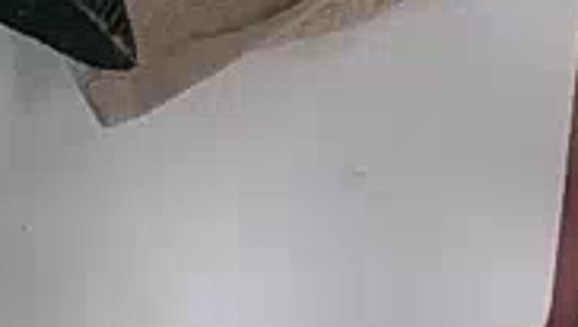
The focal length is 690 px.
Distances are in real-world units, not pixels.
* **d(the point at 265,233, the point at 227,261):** 3 cm
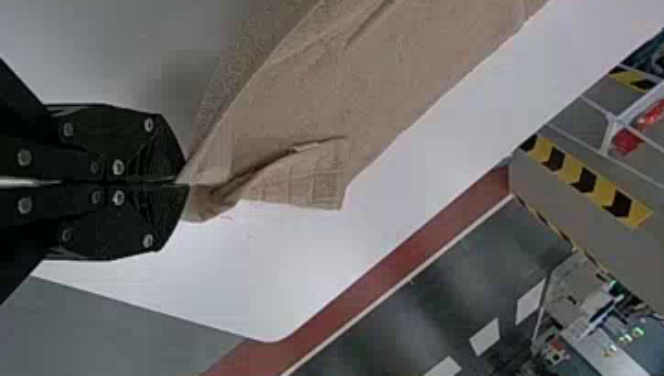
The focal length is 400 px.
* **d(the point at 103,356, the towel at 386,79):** 193 cm
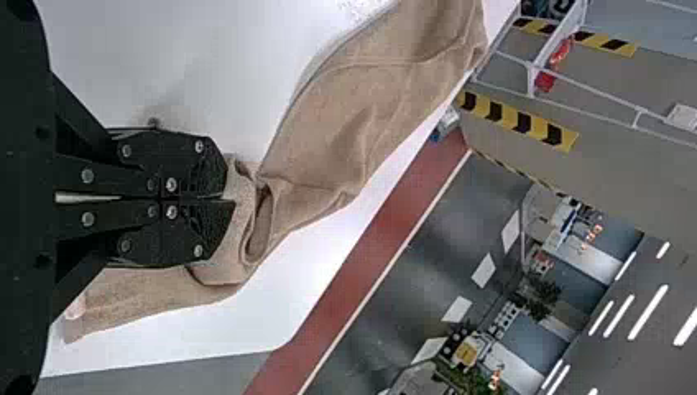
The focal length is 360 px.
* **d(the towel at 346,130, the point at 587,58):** 232 cm
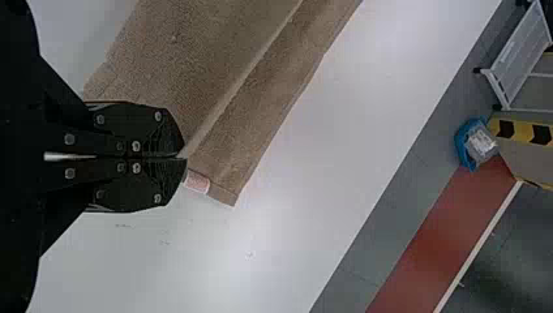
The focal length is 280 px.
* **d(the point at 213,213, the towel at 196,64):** 17 cm
